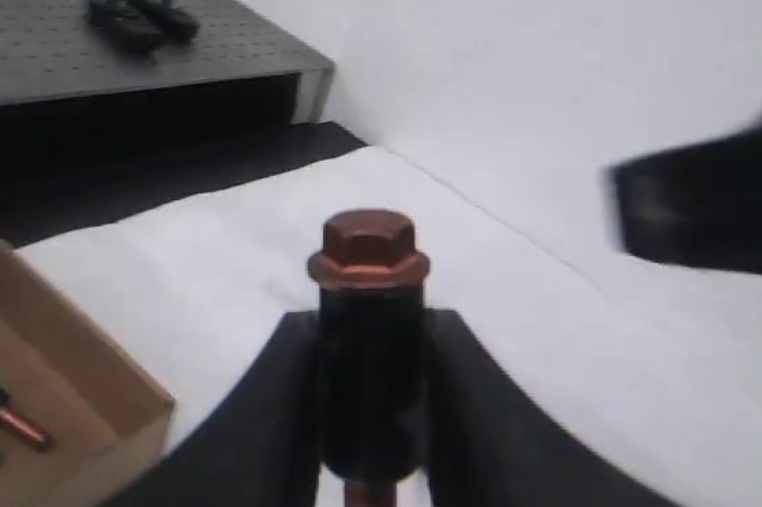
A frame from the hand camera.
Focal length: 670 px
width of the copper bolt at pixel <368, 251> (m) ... 0.015
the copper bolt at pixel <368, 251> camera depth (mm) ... 102
